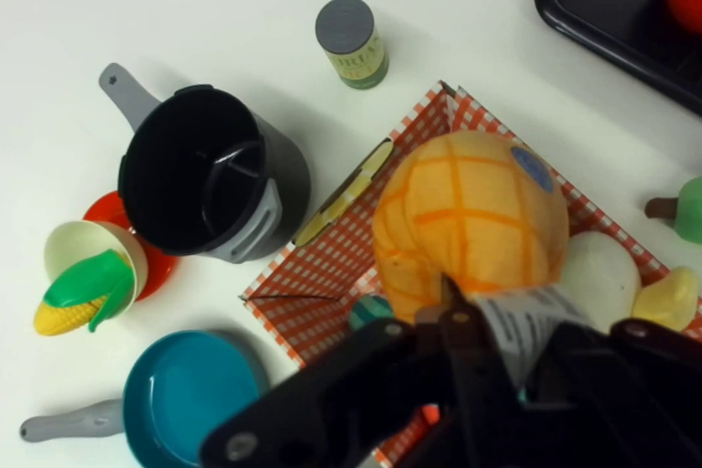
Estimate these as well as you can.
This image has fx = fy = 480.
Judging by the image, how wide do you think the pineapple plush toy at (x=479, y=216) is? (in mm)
Just about 64 mm.
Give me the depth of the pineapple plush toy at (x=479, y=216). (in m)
The pineapple plush toy at (x=479, y=216) sits about 0.137 m away.
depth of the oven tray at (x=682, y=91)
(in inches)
About 12.7 in from the camera.
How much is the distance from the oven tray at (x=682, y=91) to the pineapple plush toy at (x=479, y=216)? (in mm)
Estimated: 269 mm.
